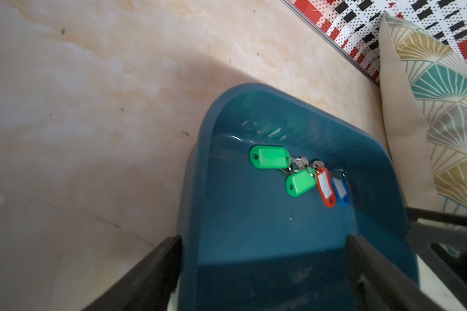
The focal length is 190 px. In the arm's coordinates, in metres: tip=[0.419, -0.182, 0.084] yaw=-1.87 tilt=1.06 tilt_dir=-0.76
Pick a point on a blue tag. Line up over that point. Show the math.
Blue tag: pixel (339, 191)
Where the gripper would land: (206, 241)
Error right in the picture ≈ 0.177 m
Error up in the picture ≈ 0.051 m
Picture right, in the arm's axes = (cos(yaw), sin(yaw)) = (cos(-1.87), sin(-1.87)) = (-0.295, -0.956)
Picture up, in the arm's axes = (-sin(yaw), cos(yaw)) = (0.956, -0.295)
Move = error right · picture right + error up · picture up = 0.177 · (-0.295, -0.956) + 0.051 · (0.956, -0.295) = (-0.003, -0.184) m
Target = tip + move = (0.419, -0.182) + (-0.003, -0.184) = (0.416, -0.366) m
Distance to move = √((-0.003)² + (-0.184)²) = 0.184 m
Lined up before the move (within 0.02 m)? 0.184 ≥ 0.02, so no
